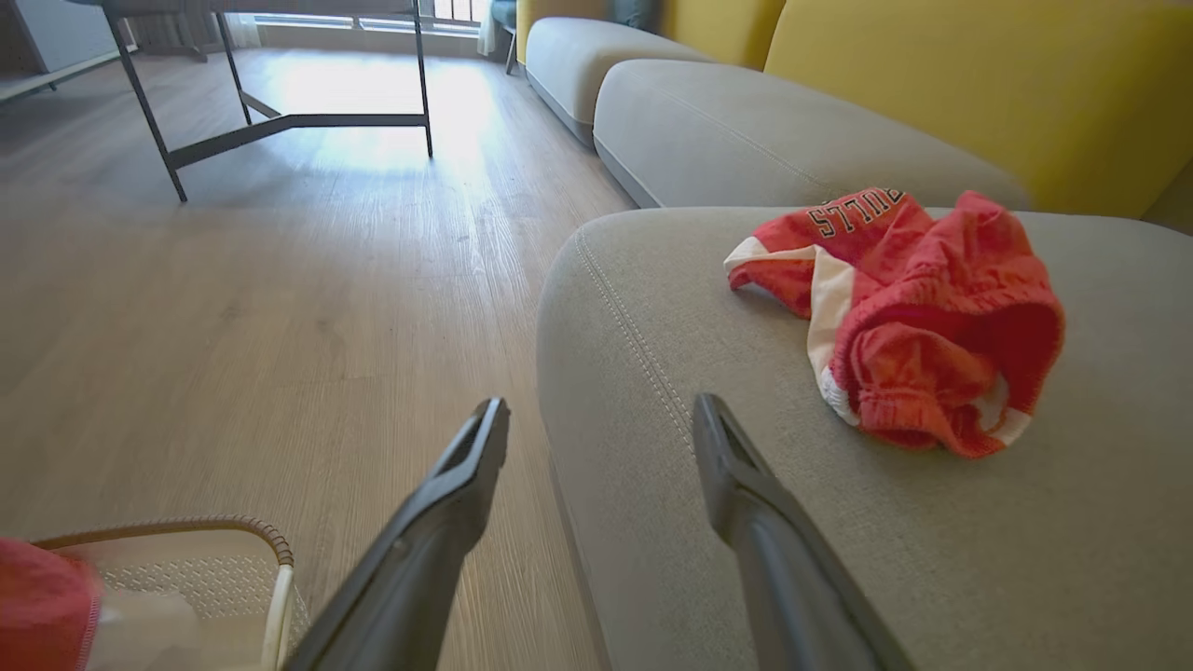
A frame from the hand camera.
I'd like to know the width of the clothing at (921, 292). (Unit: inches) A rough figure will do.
Approximately 5 in.
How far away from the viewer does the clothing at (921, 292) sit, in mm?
It's about 207 mm away.
